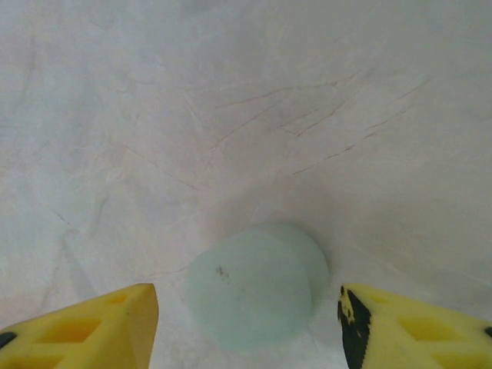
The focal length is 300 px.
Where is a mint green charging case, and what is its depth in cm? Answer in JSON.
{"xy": [258, 284], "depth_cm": 10.3}
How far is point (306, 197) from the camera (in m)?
0.118
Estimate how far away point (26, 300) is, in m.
0.293
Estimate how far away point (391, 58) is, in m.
0.097
